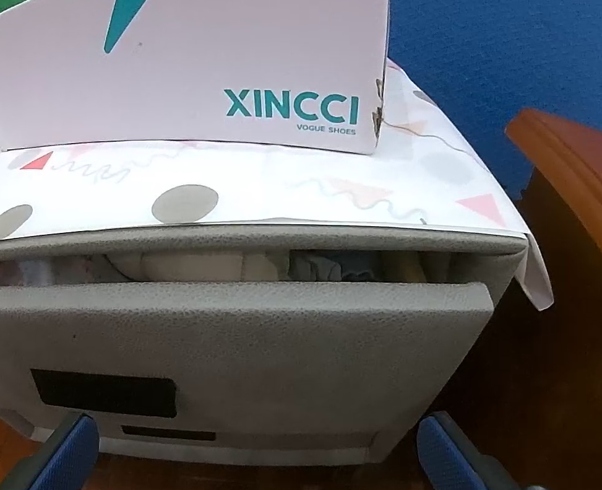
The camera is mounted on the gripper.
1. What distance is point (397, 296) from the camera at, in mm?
Depth: 173 mm.
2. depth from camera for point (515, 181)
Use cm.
Approximately 61.6 cm.
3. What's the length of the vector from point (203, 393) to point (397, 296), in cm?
About 13.3 cm, straight-line.
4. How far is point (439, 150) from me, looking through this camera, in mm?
I'd estimate 227 mm.
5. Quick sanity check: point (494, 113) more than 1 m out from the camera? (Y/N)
N
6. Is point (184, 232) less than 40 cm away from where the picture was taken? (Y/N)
Y
